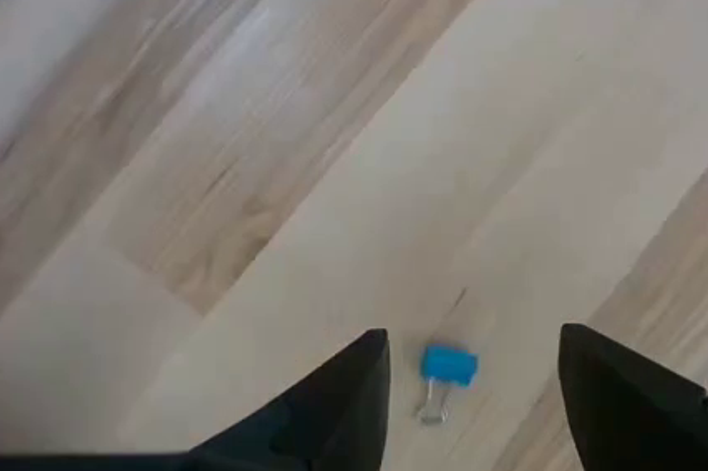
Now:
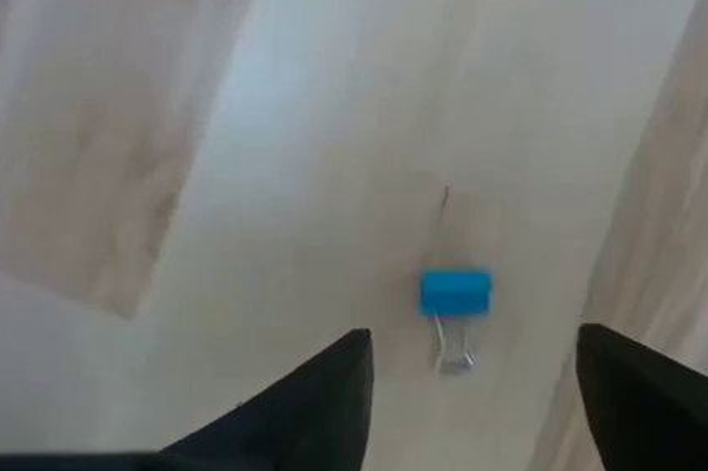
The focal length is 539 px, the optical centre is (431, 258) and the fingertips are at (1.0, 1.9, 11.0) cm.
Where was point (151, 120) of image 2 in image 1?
[269, 178]
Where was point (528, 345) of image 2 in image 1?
[489, 417]
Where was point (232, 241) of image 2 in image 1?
[297, 282]
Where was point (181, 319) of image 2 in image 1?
[241, 328]
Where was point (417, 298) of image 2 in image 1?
[419, 363]
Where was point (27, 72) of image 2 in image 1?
[198, 117]
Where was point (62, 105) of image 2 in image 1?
[212, 148]
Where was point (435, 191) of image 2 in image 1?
[453, 290]
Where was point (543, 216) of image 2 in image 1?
[526, 326]
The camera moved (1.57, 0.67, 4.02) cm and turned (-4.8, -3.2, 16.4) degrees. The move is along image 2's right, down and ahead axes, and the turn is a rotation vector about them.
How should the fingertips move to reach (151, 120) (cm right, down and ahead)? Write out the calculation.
Match in image 1: (269, 178)
Lens distortion: small
Corrected for the turn = (269, 178) rotated by (4.8, 3.2, -16.4) degrees = (277, 178)
Parallax in x = 277 - 151 = 126 px
Pixels from centre = 277 - 431 = -154 px
Depth = (focal length * move right - pixels from centre * move ahead) / parallax = (539 * 1.57 - (-154) * 4.02) / 126 = (846.23 - (-619.08)) / 126 = 1465.31 / 126 = 11.6 cm
Right of the camera = (x - centre x) * depth / focal length = (151 - 431) * 11.6 / 539 = -6.0 cm
Down from the camera = (y - centre y) * depth / focal length = (120 - 258) * 11.6 / 539 = -3.0 cm
From the fingertips = (right, down, depth) - fingertips = (-6.0, -3.0, 11.6) - (1.0, 1.9, 11.0) = (-7.0, -4.9, 0.6) cm
Is that point where the fingertips would close? no
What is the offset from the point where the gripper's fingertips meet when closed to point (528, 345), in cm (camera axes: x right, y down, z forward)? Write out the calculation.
Match in image 1: (489, 417)
Lens distortion: small
Corrected for the turn = (489, 417) rotated by (4.8, 3.2, -16.4) degrees = (554, 344)
Parallax in x = 554 - 528 = 26 px
Pixels from centre = 554 - 431 = 123 px
Depth = (focal length * move right - pixels from centre * move ahead) / parallax = (539 * 1.57 - 123 * 4.02) / 26 = (846.23 - 494.46) / 26 = 351.77 / 26 = 13.5 cm
Right of the camera = (x - centre x) * depth / focal length = (528 - 431) * 13.5 / 539 = 2.4 cm
Down from the camera = (y - centre y) * depth / focal length = (345 - 258) * 13.5 / 539 = 2.2 cm
From the fingertips = (right, down, depth) - fingertips = (2.4, 2.2, 13.5) - (1.0, 1.9, 11.0) = (1.4, 0.3, 2.5) cm
Is that point where the fingertips would close? no
